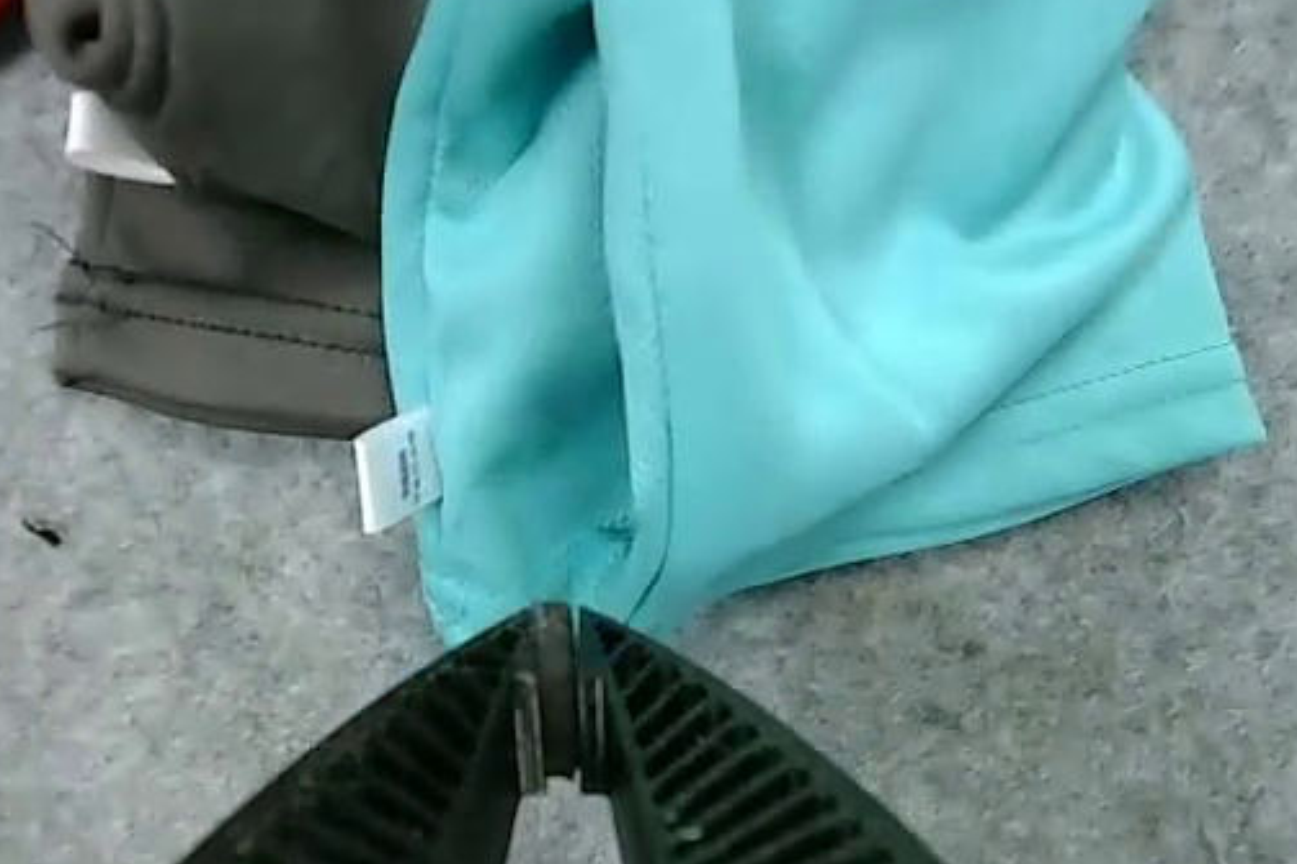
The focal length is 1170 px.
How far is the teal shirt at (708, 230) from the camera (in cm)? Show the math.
Real size ≈ 13.6 cm
Edge pixels: (385, 246), (1196, 206)
Size in the image = √((1196 − 385)² + (246 − 206)²) = 812 px
Distance from the camera = focal length × real size / size in the image = 1170 × 13.6 / 812 = 19.6 cm
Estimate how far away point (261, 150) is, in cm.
18.2
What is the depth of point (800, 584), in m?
0.203
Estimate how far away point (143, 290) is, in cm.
19.3
